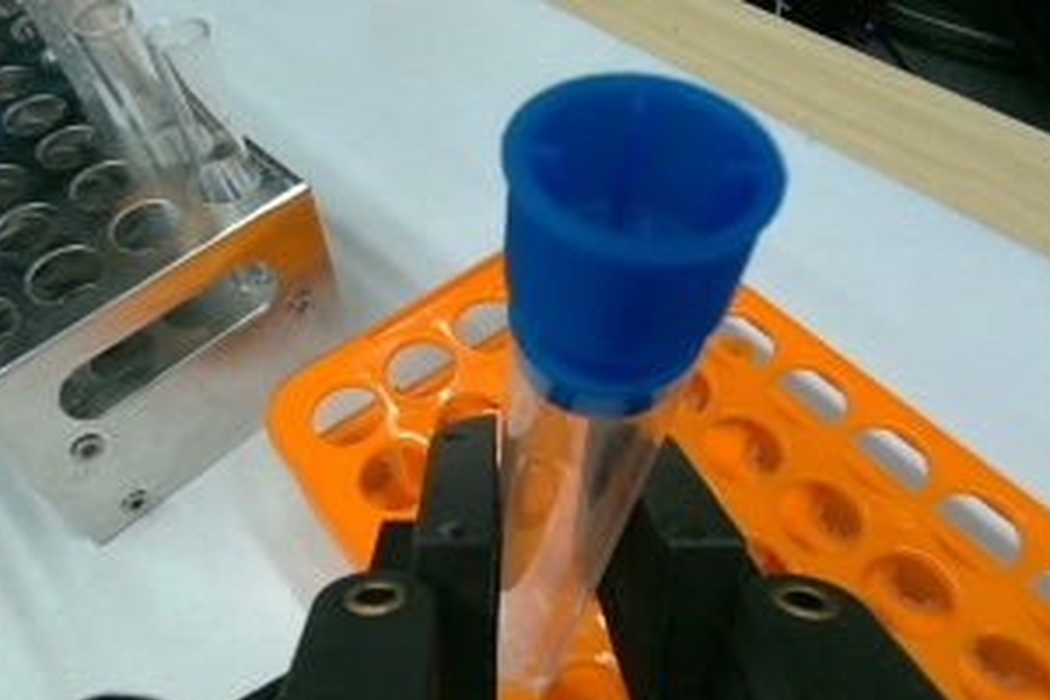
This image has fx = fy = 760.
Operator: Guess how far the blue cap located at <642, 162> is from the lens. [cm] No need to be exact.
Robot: 5 centimeters
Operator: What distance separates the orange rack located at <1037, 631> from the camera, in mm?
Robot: 149 millimeters
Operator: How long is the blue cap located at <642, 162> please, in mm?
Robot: 21 millimeters
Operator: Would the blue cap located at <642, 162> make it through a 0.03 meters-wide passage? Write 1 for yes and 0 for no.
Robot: 1
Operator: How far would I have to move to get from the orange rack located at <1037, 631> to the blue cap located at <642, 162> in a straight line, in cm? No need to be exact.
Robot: 15 centimeters
